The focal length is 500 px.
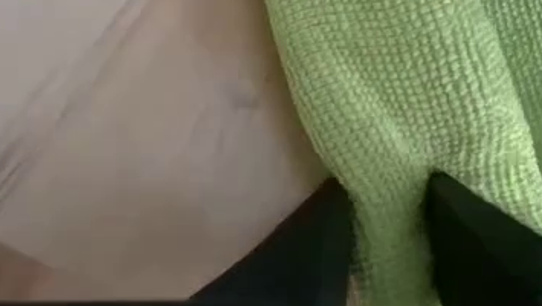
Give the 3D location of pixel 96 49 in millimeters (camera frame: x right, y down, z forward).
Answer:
(-30, -18, 90)

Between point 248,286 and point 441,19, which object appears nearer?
point 248,286

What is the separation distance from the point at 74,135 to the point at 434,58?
0.230ft

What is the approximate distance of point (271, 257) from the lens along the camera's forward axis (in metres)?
0.071

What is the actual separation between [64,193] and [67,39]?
26 mm

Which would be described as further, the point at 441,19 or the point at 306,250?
the point at 441,19

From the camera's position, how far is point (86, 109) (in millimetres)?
89

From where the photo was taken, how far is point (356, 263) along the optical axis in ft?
0.331

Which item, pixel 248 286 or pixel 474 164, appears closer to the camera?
pixel 248 286

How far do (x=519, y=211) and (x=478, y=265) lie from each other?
0.039m

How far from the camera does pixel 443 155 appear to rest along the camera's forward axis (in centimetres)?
10.3

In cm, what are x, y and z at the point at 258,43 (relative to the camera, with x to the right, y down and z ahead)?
(-0.2, -2.2, 10.0)

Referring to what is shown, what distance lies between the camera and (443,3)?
10.0 centimetres

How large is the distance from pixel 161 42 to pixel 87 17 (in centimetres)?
1.3

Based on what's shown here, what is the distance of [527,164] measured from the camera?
103mm

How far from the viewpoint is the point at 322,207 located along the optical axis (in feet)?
0.289

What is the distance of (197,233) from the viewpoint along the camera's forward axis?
9.1cm

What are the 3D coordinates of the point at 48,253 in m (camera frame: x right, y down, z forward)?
(-0.035, 0.015, 0.084)

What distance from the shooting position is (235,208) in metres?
0.094

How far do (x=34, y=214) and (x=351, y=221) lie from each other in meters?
0.055

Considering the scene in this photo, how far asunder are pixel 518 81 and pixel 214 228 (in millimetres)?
81
